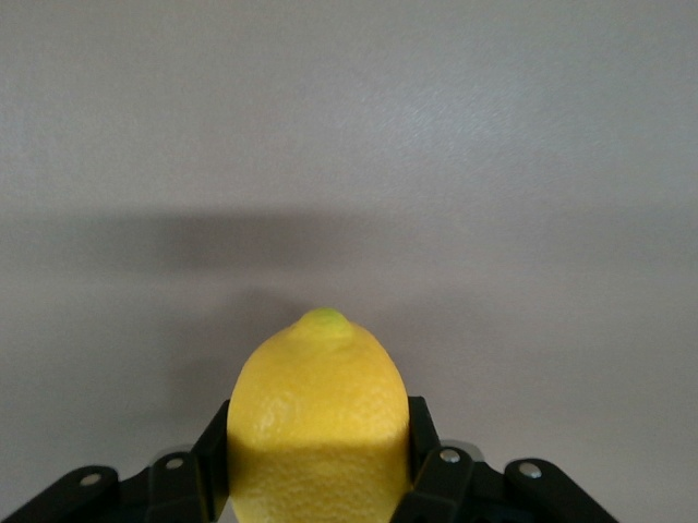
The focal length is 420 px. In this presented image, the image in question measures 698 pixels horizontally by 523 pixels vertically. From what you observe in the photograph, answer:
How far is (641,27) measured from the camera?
0.19m

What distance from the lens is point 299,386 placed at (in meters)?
0.13

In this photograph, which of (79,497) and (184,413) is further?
(184,413)

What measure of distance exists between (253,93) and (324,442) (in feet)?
0.50

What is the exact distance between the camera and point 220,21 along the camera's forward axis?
0.614 feet

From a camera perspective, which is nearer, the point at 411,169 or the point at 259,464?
the point at 259,464

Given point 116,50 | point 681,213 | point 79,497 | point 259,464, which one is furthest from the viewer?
point 681,213

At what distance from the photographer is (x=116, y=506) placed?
0.10 meters

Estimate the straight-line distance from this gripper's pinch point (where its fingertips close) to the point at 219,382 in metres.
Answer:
0.08

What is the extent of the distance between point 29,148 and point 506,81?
0.737ft

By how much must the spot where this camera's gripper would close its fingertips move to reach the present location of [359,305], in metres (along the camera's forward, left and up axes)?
(0.050, -0.015, 0.038)

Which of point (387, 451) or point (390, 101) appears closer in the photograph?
point (387, 451)

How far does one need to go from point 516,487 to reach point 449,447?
22 millimetres

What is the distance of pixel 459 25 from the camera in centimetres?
19.0

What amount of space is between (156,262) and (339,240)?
91 mm

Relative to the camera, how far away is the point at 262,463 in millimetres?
126

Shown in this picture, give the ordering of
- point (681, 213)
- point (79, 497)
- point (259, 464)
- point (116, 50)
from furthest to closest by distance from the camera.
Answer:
1. point (681, 213)
2. point (116, 50)
3. point (259, 464)
4. point (79, 497)

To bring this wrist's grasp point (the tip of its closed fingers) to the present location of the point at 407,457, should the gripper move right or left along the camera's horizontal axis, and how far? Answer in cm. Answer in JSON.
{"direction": "right", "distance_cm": 2.8}

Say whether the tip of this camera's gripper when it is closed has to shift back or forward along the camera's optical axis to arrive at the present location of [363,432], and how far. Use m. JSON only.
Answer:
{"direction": "back", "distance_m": 0.035}

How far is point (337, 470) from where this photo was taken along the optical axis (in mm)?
125

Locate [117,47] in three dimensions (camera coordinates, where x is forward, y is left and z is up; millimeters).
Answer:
(188, 105, 97)

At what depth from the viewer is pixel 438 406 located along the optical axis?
226 millimetres

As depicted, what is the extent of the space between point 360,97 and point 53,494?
0.18m

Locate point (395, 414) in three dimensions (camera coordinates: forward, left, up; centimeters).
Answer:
(13.7, -1.4, -4.9)

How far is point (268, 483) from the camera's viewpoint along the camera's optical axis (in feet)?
0.41

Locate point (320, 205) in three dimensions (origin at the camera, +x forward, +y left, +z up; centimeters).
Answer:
(20.4, 1.5, 2.8)

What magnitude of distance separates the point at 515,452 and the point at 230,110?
0.23 m
